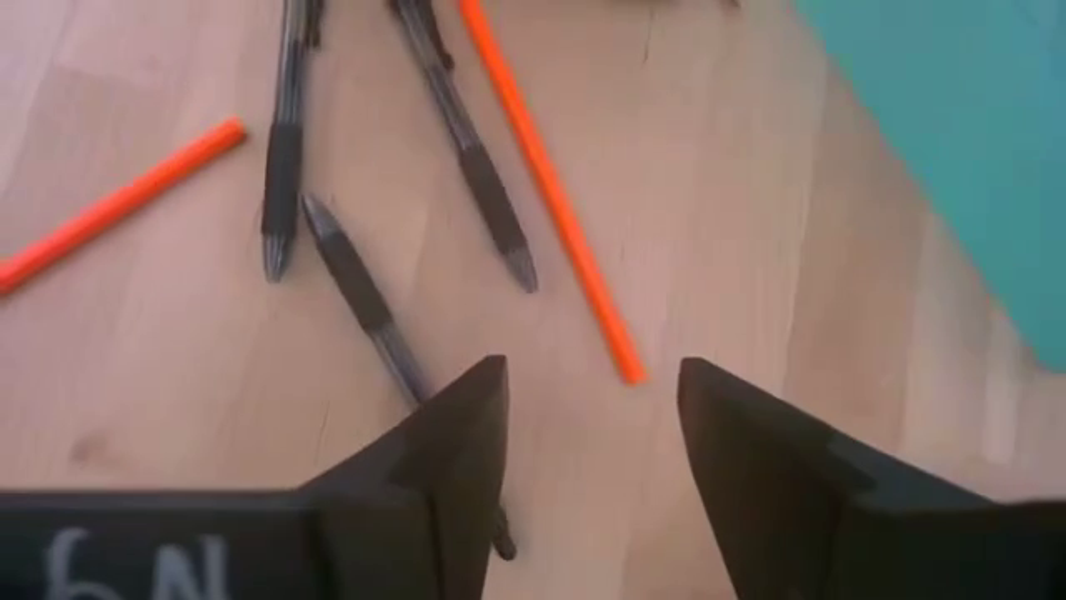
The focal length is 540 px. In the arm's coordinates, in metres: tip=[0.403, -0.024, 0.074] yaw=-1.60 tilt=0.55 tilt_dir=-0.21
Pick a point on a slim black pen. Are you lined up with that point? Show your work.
Slim black pen: at (478, 159)
Going straight down, the gripper lands at: (537, 393)
Offset right in the image: about -0.022 m
Offset up in the image: about 0.081 m
Image right, in the arm's axes = (cos(yaw), sin(yaw)) = (cos(-1.60), sin(-1.60)) = (-0.029, -1.000)
Image up, in the arm's axes = (-sin(yaw), cos(yaw)) = (1.000, -0.029)
Move = offset right * image right + offset up * image up = -0.022 * (-0.029, -1.000) + 0.081 * (1.000, -0.029) = (0.082, 0.020) m
Target = tip + move = (0.403, -0.024) + (0.082, 0.020) = (0.485, -0.004) m
Length of the move = sqrt(0.082^2 + 0.020^2) = 0.084 m
Lined up (within 0.02 m)? 0.084 >= 0.02, so no
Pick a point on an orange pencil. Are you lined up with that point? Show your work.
Orange pencil: at (117, 205)
Going straight down, the gripper lands at: (537, 393)
Offset right in the image: about -0.142 m
Offset up in the image: about 0.060 m
Image right, in the arm's axes = (cos(yaw), sin(yaw)) = (cos(-1.60), sin(-1.60)) = (-0.029, -1.000)
Image up, in the arm's axes = (-sin(yaw), cos(yaw)) = (1.000, -0.029)
Move = offset right * image right + offset up * image up = -0.142 * (-0.029, -1.000) + 0.060 * (1.000, -0.029) = (0.064, 0.140) m
Target = tip + move = (0.403, -0.024) + (0.064, 0.140) = (0.467, 0.116) m
Length of the move = sqrt(0.064^2 + 0.140^2) = 0.154 m
Lined up (within 0.02 m)? 0.154 >= 0.02, so no
